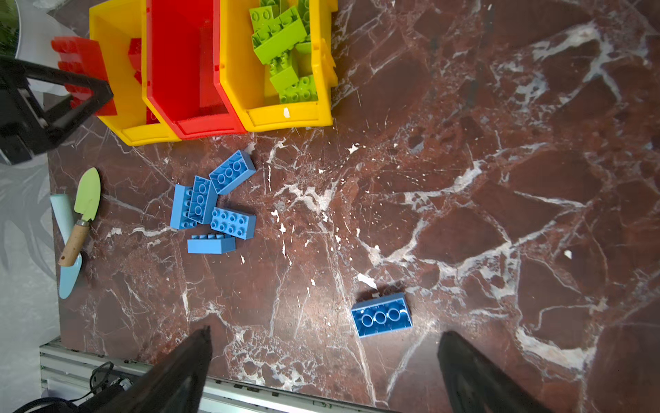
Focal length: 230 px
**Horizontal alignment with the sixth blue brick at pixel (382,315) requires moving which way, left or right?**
right

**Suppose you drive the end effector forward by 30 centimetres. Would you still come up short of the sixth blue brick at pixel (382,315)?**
No

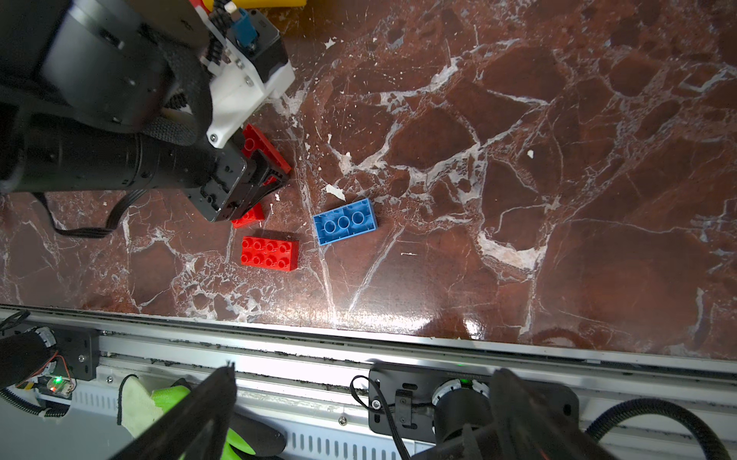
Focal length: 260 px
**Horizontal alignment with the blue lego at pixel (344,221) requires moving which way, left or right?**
left

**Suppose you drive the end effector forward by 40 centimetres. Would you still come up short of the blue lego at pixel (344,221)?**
No

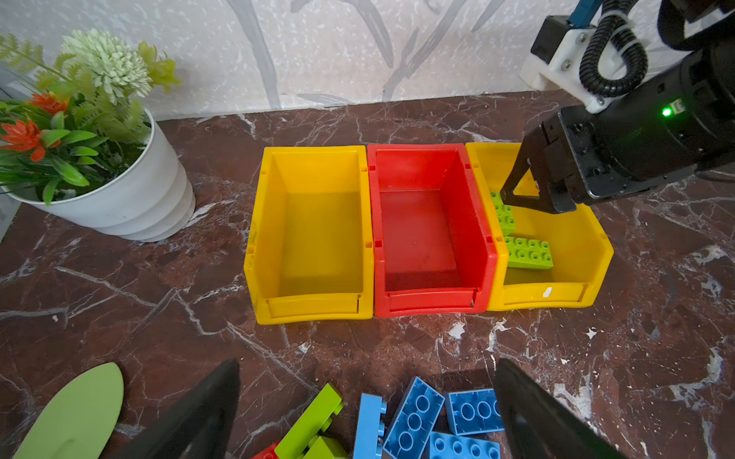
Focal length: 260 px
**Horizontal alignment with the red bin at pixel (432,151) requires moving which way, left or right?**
right

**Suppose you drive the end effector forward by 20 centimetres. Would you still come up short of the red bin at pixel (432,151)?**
Yes

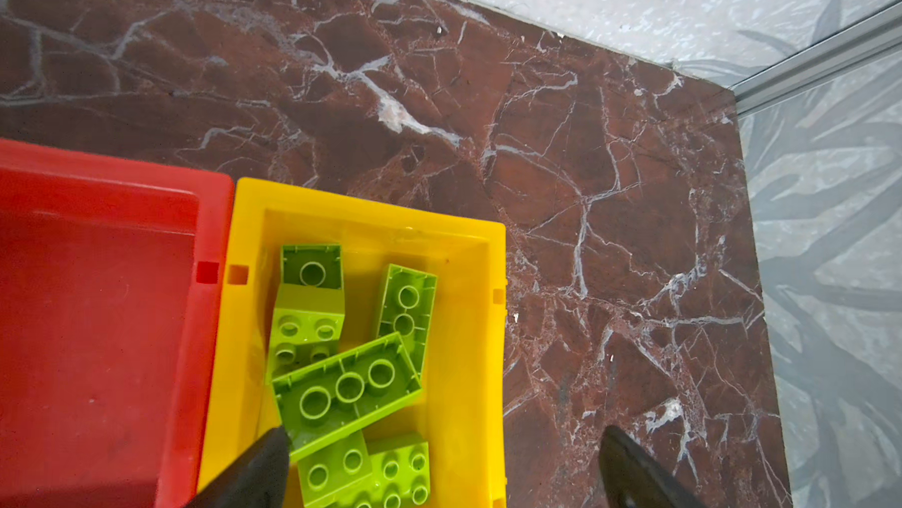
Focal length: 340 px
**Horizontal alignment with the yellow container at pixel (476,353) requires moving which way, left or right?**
right

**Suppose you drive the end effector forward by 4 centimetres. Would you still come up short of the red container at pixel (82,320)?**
Yes

